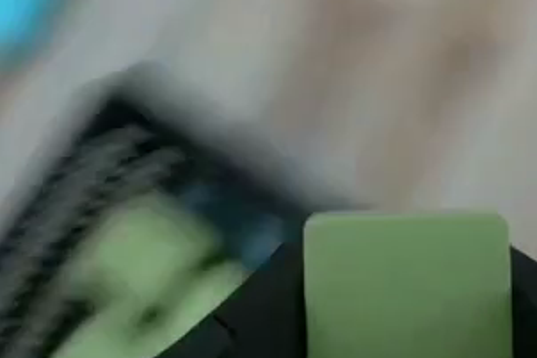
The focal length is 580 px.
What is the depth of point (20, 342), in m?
0.19
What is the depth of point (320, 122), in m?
0.23
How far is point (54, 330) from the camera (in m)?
0.19
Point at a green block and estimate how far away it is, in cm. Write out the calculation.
Location: (404, 271)
Edge pixels: (307, 319), (510, 313)
Apparent span = √((510 − 307)² + (319 − 313)²) = 203 px
True span ≈ 2.9 cm
Distance from the camera = focal length × true span ÷ apparent span = 580 × 2.9 ÷ 203 = 8.3 cm
